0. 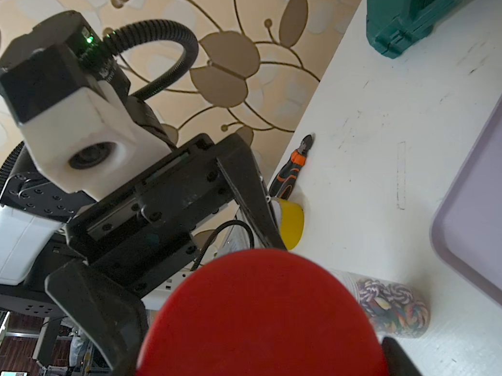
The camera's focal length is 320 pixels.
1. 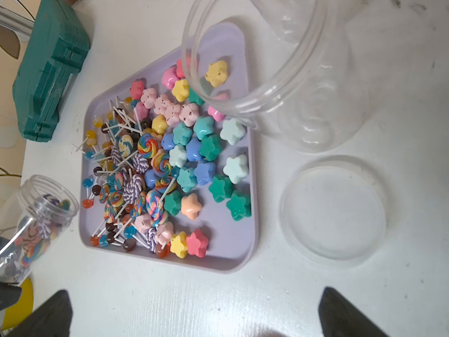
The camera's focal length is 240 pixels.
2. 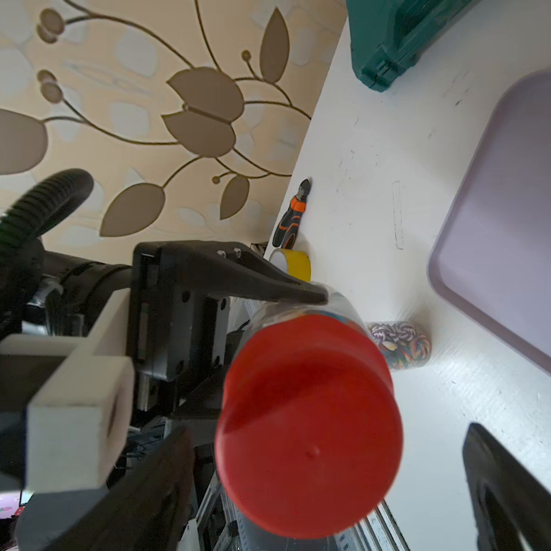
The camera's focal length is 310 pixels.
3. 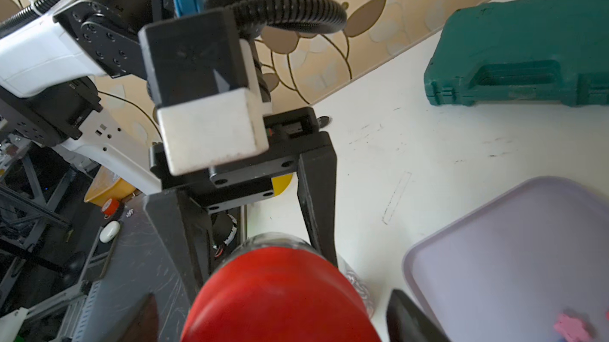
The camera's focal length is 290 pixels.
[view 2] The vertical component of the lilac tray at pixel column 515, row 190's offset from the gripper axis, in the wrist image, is 0.02 m up.
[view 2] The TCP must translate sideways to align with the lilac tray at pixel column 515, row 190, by 0.18 m to the right.
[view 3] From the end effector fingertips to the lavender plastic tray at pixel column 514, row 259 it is 0.36 m.
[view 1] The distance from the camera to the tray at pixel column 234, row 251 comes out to 0.22 m.
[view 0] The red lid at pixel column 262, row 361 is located 0.01 m from the end effector's fingertips.
